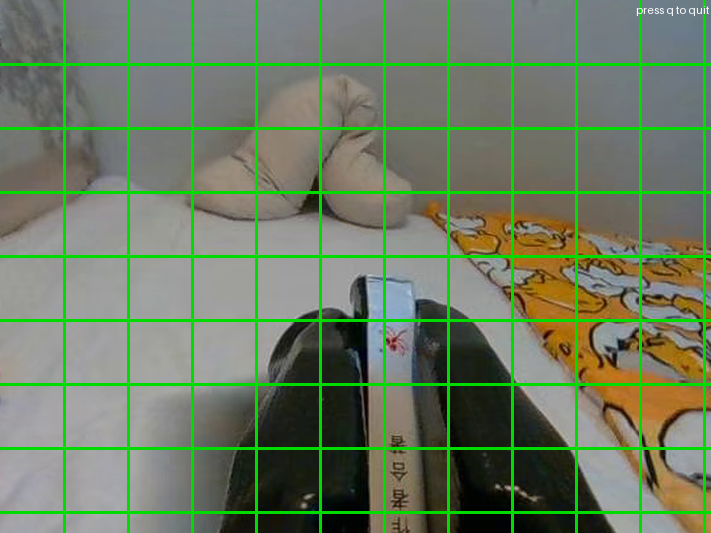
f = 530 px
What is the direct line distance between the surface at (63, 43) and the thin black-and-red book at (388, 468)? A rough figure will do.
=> About 1319 mm
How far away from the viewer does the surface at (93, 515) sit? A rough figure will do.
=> About 347 mm
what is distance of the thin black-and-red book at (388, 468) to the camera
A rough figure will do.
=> About 73 mm
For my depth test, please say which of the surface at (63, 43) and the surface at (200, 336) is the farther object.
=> The surface at (63, 43)
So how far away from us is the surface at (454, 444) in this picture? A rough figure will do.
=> About 63 mm
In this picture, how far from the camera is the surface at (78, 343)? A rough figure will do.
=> About 552 mm
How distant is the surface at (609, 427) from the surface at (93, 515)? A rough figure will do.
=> About 468 mm
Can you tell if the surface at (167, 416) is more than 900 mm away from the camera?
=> No
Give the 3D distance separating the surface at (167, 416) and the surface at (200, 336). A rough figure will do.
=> About 153 mm
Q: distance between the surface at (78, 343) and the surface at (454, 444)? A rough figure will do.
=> About 580 mm
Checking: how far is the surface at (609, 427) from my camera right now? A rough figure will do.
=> About 538 mm
